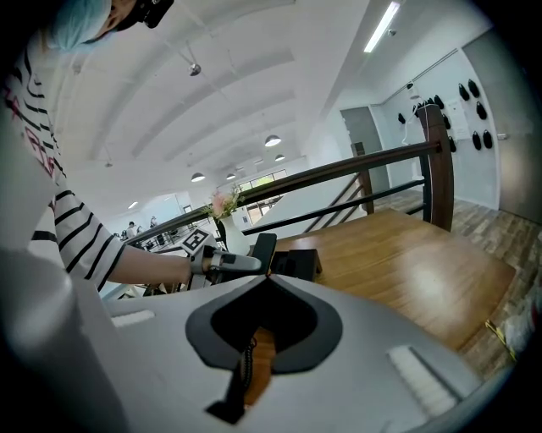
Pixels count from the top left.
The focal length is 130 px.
<question>Is point x=246, y=216 or is the handset near x=261, y=251 the farther one from the camera?</question>
<answer>point x=246, y=216</answer>
<question>Is point x=199, y=117 or is point x=157, y=194 the farther one from the camera?</question>
<answer>point x=157, y=194</answer>
<question>Is point x=207, y=160 or is point x=262, y=103 the farther one from the camera?</question>
<answer>point x=207, y=160</answer>
<question>What's the spatial distance between the handset near x=261, y=251 and point x=220, y=130?</question>
<answer>5.34 m</answer>
<question>What is the depth value of point x=294, y=136?</question>
<answer>4.76 m</answer>
<question>Depth of point x=220, y=130 from the viewer?</question>
<answer>4.14 m</answer>
<question>I'd like to know the distance between point x=157, y=194 and point x=294, y=136.</question>
<answer>6.11 m</answer>
